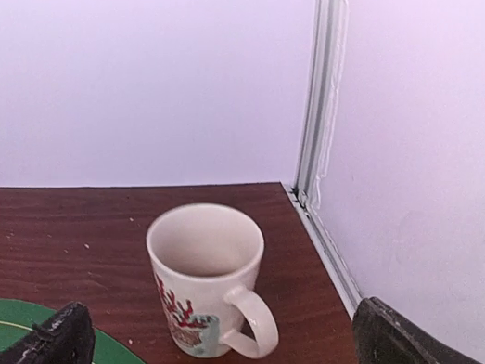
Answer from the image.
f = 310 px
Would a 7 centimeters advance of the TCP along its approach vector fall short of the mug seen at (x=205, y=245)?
Yes.
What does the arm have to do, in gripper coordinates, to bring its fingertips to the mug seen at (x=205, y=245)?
1.4 centimeters left; 10.1 centimeters down; 16.3 centimeters forward.
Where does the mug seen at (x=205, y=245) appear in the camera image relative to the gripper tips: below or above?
Above.
